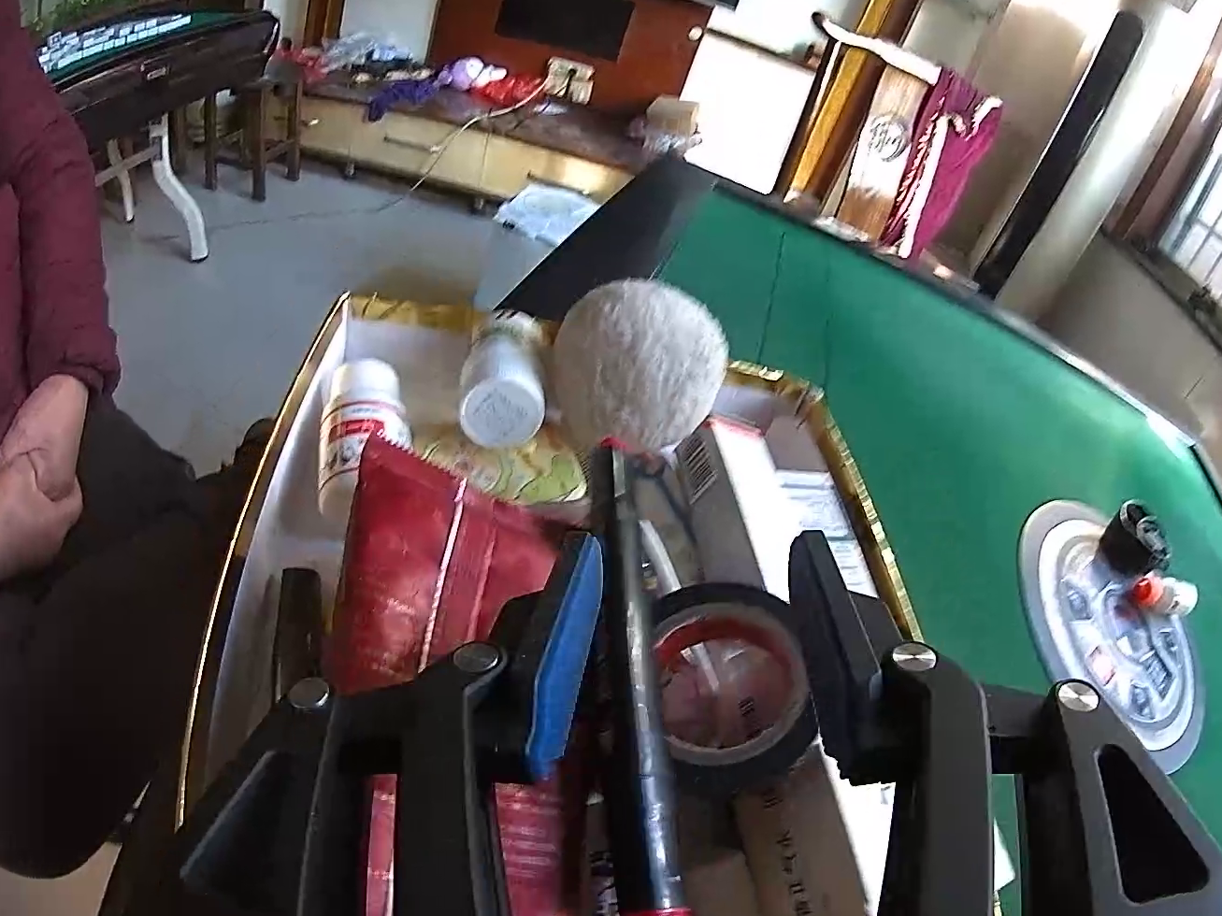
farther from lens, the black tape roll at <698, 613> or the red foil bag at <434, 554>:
the black tape roll
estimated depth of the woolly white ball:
7in
